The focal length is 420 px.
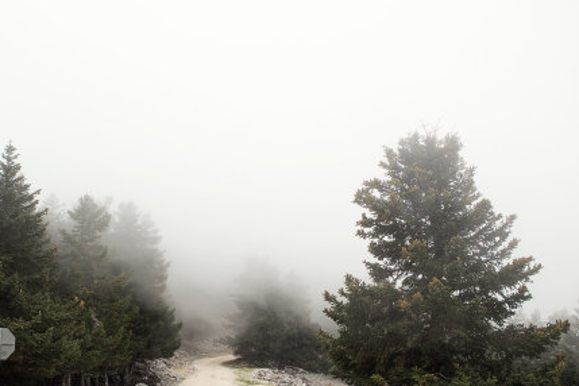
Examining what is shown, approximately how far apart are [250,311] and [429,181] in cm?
4390

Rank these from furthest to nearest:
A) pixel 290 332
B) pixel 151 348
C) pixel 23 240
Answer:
pixel 290 332 → pixel 151 348 → pixel 23 240

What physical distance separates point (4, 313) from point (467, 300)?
67.9 ft

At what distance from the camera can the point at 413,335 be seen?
1532cm

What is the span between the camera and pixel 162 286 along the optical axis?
128 feet

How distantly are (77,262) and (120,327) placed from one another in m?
5.69

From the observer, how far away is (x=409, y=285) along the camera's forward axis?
57.3 feet

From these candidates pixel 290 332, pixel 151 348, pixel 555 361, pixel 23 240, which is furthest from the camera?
pixel 290 332

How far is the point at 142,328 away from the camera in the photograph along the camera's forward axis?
114 ft

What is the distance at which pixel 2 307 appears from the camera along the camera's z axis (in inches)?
742

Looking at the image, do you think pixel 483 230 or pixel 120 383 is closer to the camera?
pixel 483 230

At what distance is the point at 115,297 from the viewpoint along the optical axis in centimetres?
2932

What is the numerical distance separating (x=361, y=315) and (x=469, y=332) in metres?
3.87

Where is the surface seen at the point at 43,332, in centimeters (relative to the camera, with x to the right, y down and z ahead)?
(-1222, 696, 1936)

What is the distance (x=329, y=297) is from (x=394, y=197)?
4.78 m

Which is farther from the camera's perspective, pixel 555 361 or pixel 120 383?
pixel 120 383

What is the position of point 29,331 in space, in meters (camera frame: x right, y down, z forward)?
(-12.42, 6.61, 18.47)

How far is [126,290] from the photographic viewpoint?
3433cm

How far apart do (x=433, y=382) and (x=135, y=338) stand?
26786 millimetres

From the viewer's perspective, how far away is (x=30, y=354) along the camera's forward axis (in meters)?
18.6

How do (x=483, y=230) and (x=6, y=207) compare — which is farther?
(x=6, y=207)

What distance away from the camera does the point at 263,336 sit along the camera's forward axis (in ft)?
182

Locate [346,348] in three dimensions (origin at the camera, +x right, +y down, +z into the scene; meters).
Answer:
(2.22, 6.28, 16.83)
